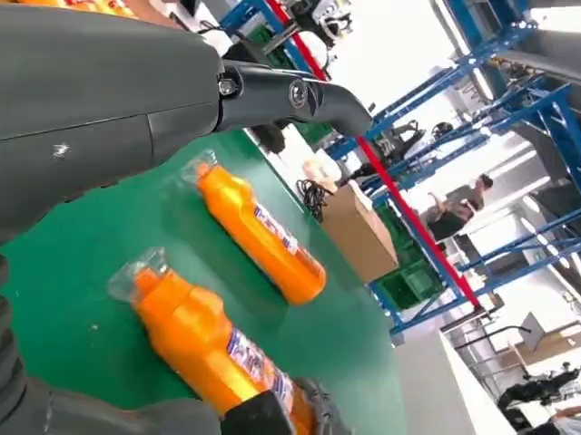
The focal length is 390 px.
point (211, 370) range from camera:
340mm.
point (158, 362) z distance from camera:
369mm.
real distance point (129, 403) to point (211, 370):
72mm.
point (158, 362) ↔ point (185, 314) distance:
71mm.
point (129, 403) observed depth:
318mm.
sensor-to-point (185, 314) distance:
341mm.
